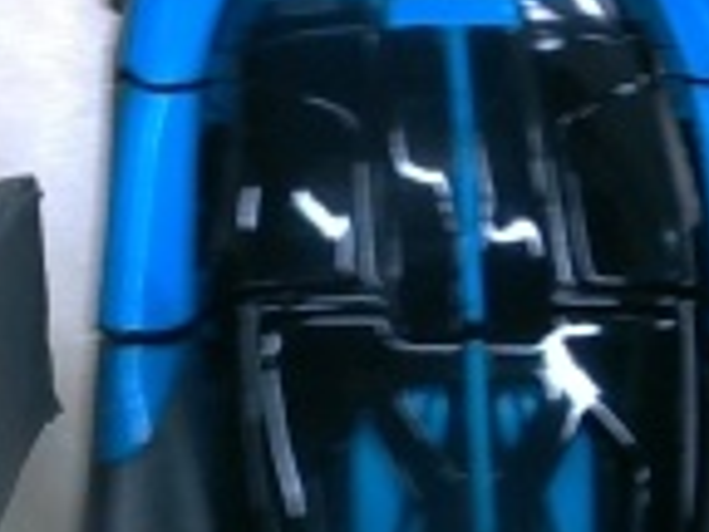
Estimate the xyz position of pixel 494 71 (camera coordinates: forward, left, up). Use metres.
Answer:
(0.079, -0.010, 0.015)

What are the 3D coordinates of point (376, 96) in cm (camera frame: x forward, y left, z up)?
(8.0, -0.2, 1.3)

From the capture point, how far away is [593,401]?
7.3 centimetres

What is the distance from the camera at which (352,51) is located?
0.268 feet

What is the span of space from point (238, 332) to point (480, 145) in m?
0.022

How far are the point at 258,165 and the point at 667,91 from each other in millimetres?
33

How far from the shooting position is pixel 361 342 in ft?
0.243

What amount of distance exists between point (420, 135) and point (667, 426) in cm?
2.6

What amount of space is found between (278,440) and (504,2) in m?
0.037

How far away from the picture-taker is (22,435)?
0.298ft

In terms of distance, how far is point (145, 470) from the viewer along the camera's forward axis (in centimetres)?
7.6

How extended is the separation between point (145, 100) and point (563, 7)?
0.117 ft

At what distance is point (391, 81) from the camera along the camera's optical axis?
80 millimetres

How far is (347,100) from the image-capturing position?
8.0 cm

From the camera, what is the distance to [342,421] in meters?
0.073

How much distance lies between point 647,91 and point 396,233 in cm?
2.3

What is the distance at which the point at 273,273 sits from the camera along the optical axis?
7.7cm

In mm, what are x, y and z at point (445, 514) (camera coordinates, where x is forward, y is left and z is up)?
(71, -6, -16)
